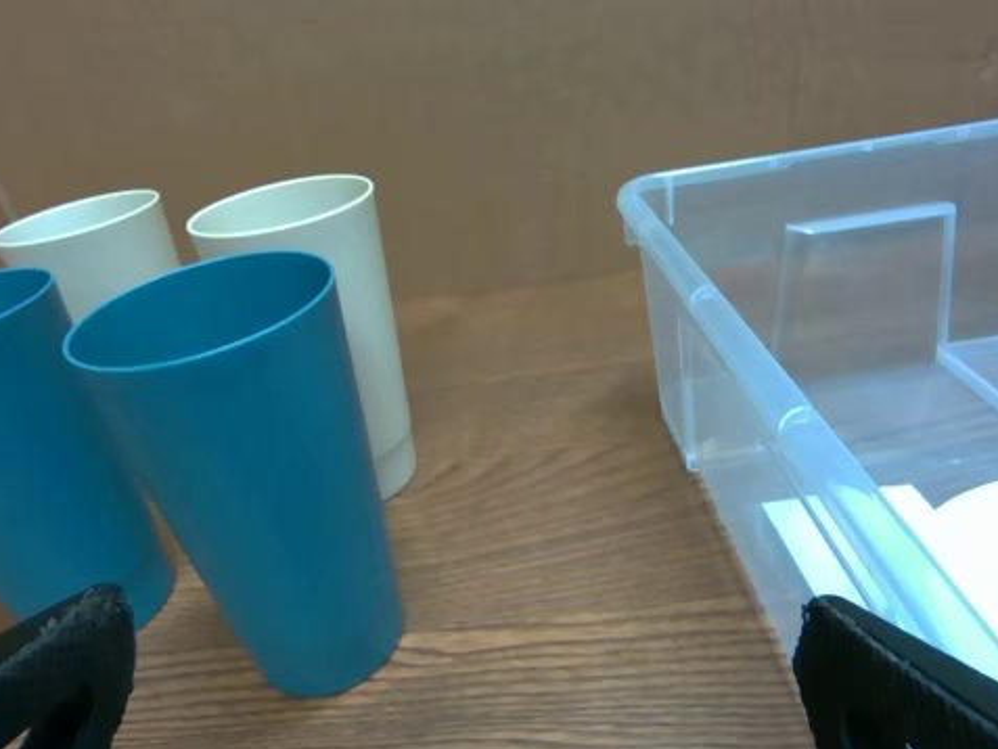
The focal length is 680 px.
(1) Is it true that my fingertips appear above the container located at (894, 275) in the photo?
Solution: No.
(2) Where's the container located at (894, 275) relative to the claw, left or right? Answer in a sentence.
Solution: I'd say right.
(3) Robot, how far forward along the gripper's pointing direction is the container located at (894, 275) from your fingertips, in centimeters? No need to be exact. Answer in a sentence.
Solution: I'd say 30 cm.
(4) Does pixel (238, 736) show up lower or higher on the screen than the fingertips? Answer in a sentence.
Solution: In the shot, pixel (238, 736) appears lower than the fingertips.
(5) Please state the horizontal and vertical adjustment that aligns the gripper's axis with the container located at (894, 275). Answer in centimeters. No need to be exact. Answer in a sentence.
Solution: It's 24 cm right and 4 cm down in the gripper's frame.
